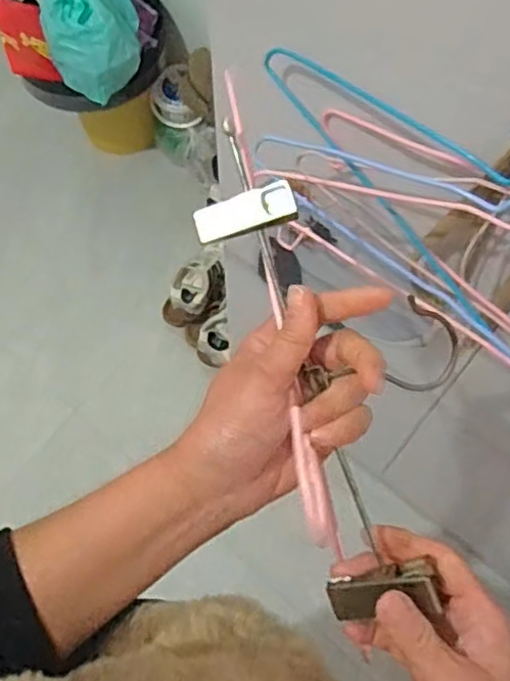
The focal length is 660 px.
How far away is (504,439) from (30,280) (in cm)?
123.5

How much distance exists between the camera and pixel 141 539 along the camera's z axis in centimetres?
35.7

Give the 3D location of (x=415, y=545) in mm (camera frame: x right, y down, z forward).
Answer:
(92, 117, 406)

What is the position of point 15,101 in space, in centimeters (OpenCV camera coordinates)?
(-77.7, -77.4, 202.8)

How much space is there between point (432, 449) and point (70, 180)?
1227 millimetres

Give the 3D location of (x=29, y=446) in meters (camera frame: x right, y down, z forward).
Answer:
(-0.546, 0.253, 1.589)

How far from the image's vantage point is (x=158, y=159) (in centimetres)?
177.0

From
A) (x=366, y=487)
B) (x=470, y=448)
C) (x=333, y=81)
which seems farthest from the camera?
(x=366, y=487)

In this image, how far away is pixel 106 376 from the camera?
162.5 cm

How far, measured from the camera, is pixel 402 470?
1190mm

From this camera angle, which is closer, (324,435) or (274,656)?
(324,435)

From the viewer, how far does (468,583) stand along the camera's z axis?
1.297 ft

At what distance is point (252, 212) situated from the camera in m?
0.38

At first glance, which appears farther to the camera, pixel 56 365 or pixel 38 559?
pixel 56 365

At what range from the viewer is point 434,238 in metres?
0.62

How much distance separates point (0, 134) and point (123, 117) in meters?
0.48

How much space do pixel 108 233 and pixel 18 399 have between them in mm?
485

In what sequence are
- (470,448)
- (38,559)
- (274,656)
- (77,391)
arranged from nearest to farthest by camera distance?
(38,559) < (274,656) < (470,448) < (77,391)

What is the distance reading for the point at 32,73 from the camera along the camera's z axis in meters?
1.35

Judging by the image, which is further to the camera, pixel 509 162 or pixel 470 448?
pixel 470 448

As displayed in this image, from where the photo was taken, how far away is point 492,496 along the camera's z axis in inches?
41.75

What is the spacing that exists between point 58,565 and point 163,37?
4.798 ft

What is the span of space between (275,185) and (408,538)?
0.22 meters
